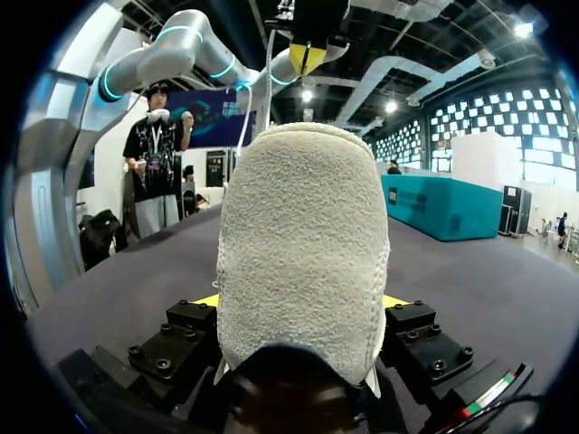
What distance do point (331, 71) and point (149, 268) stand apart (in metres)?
6.53

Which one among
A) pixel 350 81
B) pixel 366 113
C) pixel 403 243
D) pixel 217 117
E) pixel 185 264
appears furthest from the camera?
pixel 366 113

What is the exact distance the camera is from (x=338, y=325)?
0.161ft

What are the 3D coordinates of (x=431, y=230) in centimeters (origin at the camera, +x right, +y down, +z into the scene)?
(30.5, 1.8, 37.5)

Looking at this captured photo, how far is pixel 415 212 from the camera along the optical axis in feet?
1.45

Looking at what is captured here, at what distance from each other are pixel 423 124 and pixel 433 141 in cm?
77.0

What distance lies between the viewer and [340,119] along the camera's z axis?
258.96 inches

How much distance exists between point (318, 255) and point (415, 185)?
1.629ft

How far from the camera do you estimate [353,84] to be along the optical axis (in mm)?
4758

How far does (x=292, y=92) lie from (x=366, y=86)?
251.7 cm

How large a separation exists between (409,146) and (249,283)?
758.7 centimetres

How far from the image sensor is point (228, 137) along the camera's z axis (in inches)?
62.99

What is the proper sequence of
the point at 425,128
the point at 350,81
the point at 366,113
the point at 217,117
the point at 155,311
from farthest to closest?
the point at 366,113
the point at 425,128
the point at 350,81
the point at 217,117
the point at 155,311

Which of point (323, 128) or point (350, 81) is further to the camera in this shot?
point (350, 81)

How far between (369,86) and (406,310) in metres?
6.59

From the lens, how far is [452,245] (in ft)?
1.01

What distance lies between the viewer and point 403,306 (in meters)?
0.08

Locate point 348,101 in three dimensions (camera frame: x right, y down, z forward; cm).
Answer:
(165.7, -426.3, 561.4)

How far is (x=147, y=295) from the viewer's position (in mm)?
141

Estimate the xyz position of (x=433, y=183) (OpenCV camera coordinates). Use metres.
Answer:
(0.307, -0.091, 0.360)

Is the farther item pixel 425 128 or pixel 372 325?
pixel 425 128

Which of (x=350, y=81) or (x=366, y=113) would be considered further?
(x=366, y=113)

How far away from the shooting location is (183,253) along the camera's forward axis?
254 mm
